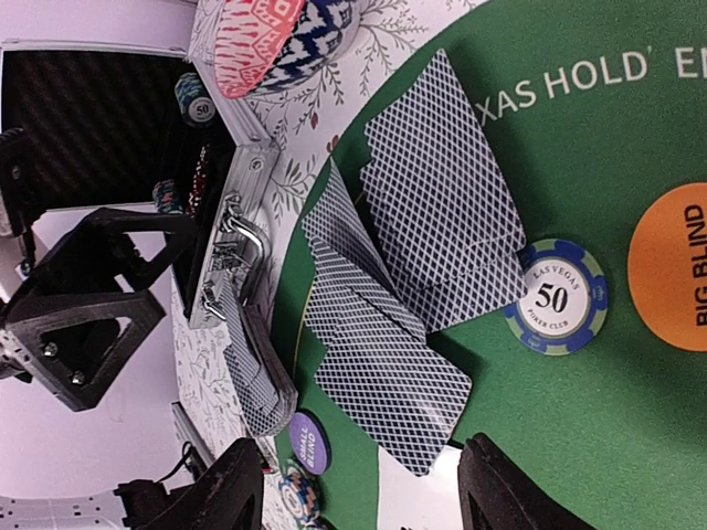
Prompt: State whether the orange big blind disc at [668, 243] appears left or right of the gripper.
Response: I'm going with right.

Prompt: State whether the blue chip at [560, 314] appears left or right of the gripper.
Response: I'm going with right.

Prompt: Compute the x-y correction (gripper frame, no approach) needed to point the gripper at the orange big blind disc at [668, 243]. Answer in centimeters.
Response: You'd move 9.0 centimeters to the right and 5.7 centimeters up.

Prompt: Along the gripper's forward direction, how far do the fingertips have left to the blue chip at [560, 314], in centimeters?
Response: About 3.2 centimeters along the axis.

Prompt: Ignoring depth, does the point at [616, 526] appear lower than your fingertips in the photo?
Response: Yes.

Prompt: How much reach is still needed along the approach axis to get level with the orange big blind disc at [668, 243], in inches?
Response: Estimated 0.6 inches.

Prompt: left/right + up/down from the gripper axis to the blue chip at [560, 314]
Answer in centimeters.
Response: Aligning the claw with the blue chip at [560, 314] in the end effector's frame takes 6.7 centimeters to the right and 2.4 centimeters up.

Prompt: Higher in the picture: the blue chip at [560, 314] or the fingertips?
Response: The blue chip at [560, 314] is higher in the picture.

